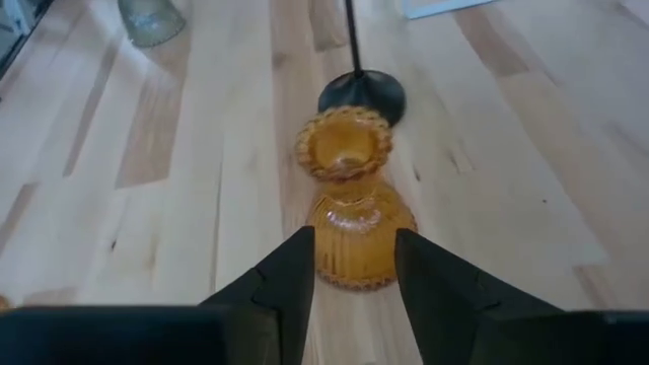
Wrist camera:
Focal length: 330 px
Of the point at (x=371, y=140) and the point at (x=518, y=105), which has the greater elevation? point at (x=371, y=140)
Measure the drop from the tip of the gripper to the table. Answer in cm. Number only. 8.4
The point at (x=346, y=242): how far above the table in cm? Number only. 3.3
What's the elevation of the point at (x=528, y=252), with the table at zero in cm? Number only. 0.0
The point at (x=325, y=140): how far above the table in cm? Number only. 8.4
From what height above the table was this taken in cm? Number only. 18.6
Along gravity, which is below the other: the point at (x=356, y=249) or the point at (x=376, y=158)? point at (x=356, y=249)
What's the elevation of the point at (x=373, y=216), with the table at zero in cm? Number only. 4.1
